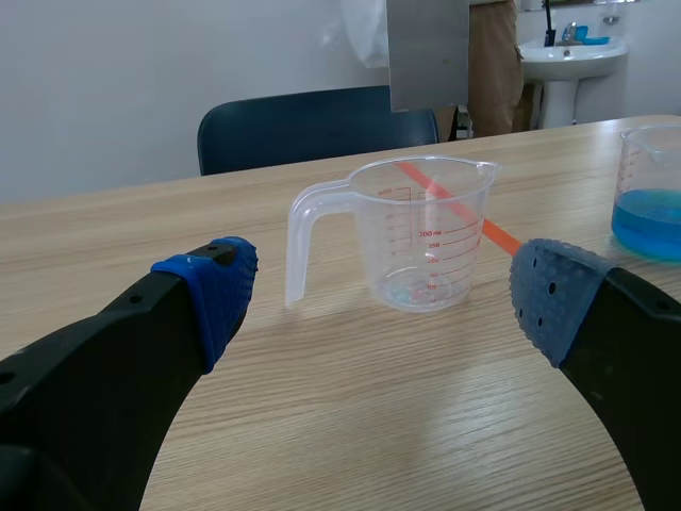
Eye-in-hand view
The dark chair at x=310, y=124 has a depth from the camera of 723 mm.
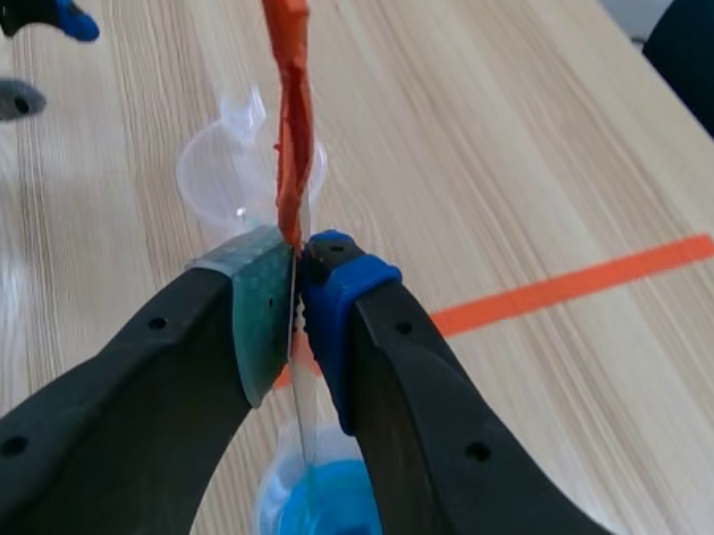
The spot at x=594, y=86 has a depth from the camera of 559 mm.
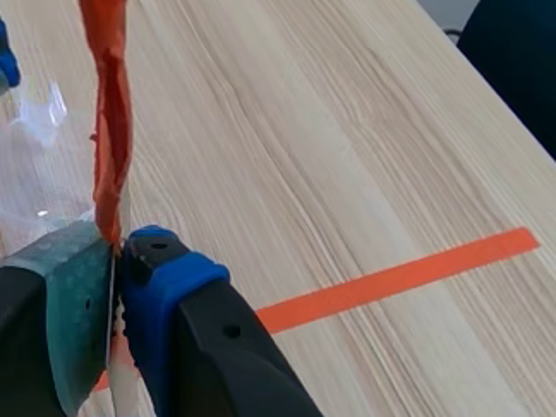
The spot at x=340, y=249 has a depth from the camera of 503 mm.
